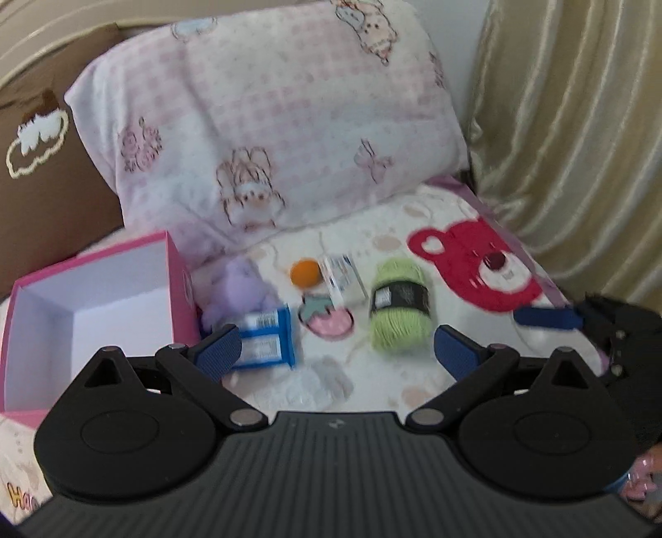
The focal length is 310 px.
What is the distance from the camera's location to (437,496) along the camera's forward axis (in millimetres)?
39

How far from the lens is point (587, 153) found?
502mm

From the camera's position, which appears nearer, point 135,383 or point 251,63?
point 135,383

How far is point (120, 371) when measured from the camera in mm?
71

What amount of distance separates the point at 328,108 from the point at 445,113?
27.2 cm

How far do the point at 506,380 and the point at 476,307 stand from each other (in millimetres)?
390

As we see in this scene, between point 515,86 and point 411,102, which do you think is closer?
point 411,102

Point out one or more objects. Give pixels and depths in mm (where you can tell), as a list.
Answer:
- orange ball (305, 272): 428 mm
- clear plastic pack (319, 380)
- purple plush toy (240, 289): 396 mm
- gold curtain (579, 145): 511 mm
- small white carton (344, 277): 431 mm
- blue packet (269, 343): 364 mm

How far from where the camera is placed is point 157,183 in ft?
1.287

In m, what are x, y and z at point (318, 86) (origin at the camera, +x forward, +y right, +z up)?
(0.463, -0.026, 0.284)

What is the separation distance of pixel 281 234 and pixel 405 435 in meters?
0.461

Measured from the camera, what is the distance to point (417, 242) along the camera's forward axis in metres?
0.505

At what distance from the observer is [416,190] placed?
1.946 ft

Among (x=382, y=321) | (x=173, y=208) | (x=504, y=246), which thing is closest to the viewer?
(x=382, y=321)

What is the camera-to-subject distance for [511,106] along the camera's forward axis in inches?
26.16

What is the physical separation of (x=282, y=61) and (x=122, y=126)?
0.871 ft

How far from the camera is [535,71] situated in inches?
21.14

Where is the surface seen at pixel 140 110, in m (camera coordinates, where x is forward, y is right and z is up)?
(0.343, -0.275, 0.209)
